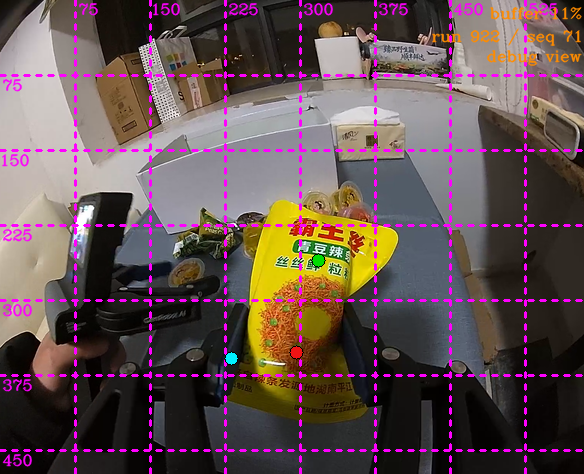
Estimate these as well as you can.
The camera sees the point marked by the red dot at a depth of 94 millimetres.
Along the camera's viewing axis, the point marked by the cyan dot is 77 millimetres out.
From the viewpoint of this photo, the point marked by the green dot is 118 millimetres away.
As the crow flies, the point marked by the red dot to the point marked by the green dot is 47 millimetres.
